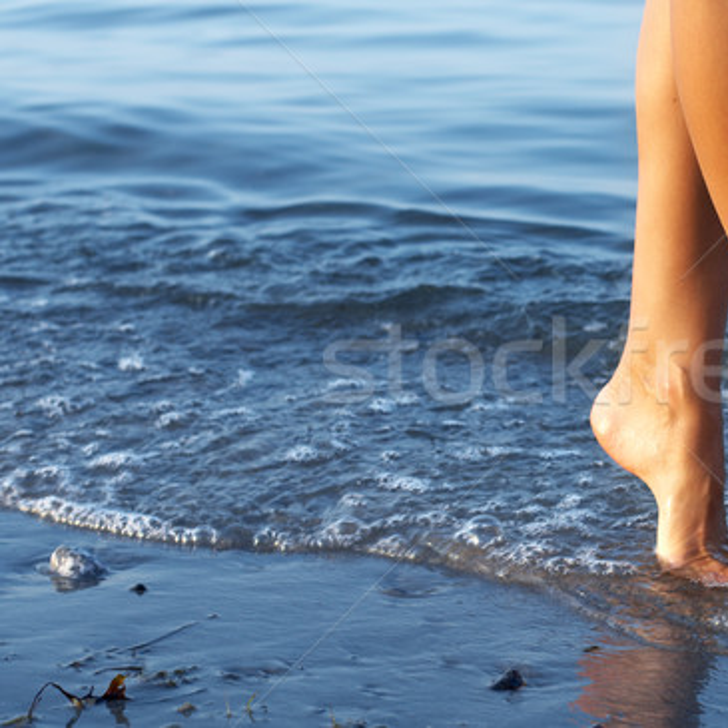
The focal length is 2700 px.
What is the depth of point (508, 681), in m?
1.802
